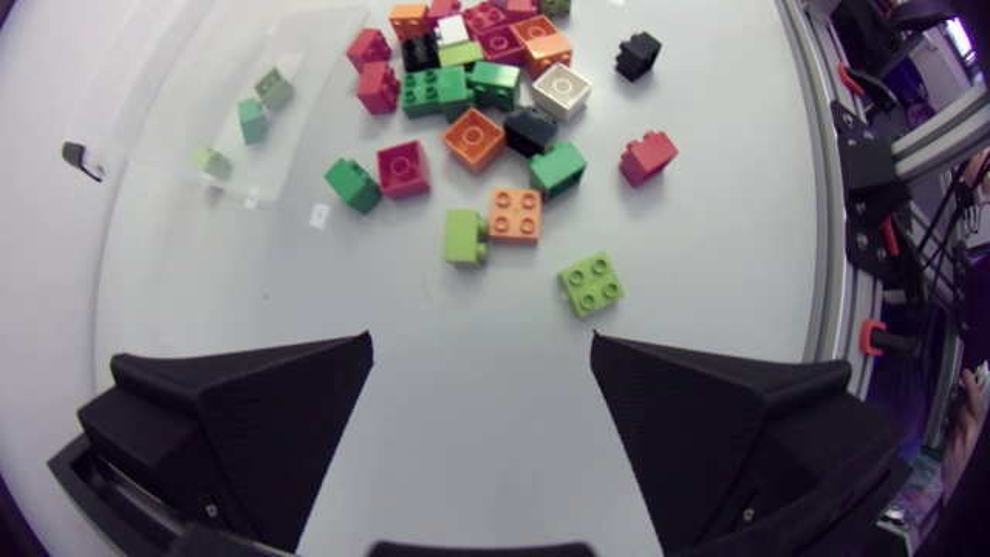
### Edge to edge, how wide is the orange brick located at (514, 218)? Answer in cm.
3.1

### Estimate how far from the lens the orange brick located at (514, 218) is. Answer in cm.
21.8

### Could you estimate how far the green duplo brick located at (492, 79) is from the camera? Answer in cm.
22.2

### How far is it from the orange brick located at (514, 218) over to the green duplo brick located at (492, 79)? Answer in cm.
10.0

